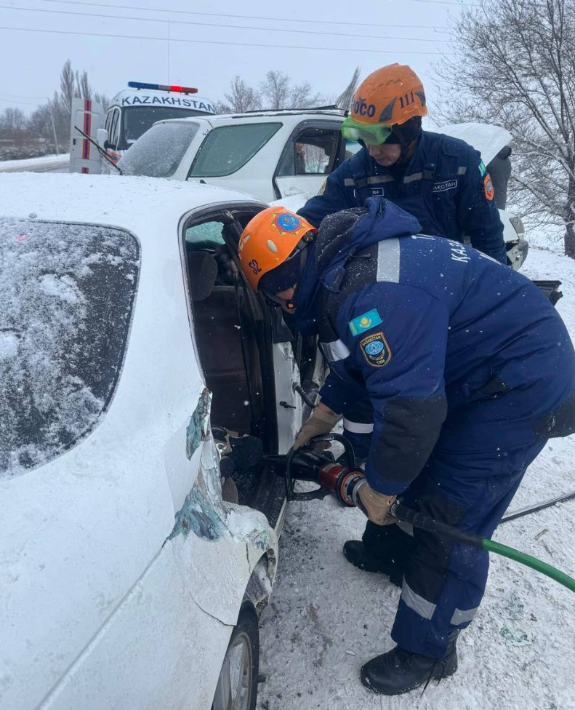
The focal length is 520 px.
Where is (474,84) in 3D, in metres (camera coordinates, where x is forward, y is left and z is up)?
(10.12, -3.62, 5.25)

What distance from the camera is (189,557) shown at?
1130 mm

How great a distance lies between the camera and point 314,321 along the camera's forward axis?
1778 mm

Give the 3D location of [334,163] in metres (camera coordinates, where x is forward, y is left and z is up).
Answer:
(5.01, -0.45, 1.84)

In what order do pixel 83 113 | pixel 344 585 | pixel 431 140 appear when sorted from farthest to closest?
pixel 83 113 > pixel 431 140 > pixel 344 585

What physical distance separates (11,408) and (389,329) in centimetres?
98

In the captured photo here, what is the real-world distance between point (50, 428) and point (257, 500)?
112 cm

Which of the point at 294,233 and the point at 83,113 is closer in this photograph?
the point at 294,233

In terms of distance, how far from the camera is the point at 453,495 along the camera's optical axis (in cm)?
176

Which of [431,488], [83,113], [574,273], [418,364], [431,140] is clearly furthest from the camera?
[574,273]

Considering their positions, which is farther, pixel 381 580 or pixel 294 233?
pixel 381 580

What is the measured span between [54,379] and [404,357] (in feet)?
3.00

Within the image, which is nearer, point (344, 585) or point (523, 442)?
point (523, 442)

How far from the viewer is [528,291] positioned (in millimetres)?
1755

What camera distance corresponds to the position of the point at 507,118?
995 cm

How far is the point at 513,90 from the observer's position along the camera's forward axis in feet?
31.7

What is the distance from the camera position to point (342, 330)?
1619mm

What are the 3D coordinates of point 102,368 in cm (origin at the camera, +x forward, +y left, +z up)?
(118, 42, -3)

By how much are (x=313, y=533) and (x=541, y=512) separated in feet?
4.17

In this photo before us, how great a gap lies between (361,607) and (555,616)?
81cm

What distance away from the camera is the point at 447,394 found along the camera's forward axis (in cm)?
181

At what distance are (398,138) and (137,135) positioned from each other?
640 cm

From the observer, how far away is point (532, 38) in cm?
927
